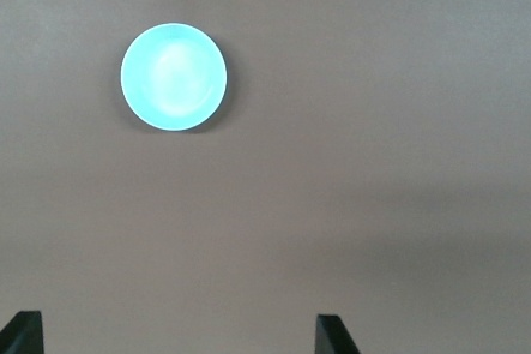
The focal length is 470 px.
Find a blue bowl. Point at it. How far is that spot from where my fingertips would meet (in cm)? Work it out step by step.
Where the fingertips would meet: pixel (183, 324), depth ≈ 16.4 cm
Blue bowl: pixel (173, 78), depth ≈ 55.9 cm
Ahead = object depth - fingertip depth = 55.9 - 16.4 = 39.5 cm
Right of the fingertips ≈ -3.8 cm
Down from the fingertips ≈ -15.2 cm
Total distance = √(ahead² + right² + down²) = √(39.5² + (-3.8)² + (-15.2)²) = 42.5 cm
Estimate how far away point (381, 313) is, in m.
0.606
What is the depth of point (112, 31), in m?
0.559
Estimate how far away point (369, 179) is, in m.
0.577
